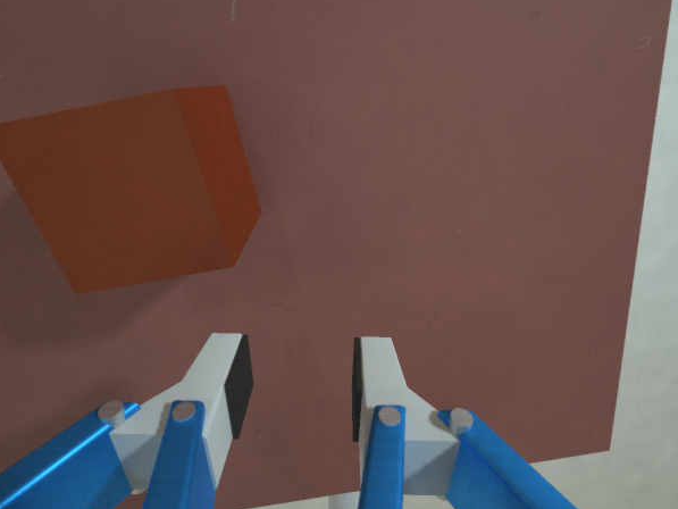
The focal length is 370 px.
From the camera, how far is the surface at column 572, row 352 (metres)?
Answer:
Around 0.165 metres
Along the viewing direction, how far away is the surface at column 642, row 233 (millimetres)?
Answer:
Around 812 millimetres
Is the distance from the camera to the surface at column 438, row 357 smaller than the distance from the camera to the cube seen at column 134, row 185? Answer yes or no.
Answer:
No
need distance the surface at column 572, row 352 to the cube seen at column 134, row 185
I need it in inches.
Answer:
Around 7.1 inches
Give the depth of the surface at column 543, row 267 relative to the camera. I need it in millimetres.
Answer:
Around 146 millimetres
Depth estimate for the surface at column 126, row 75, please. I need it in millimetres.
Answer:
Around 115 millimetres
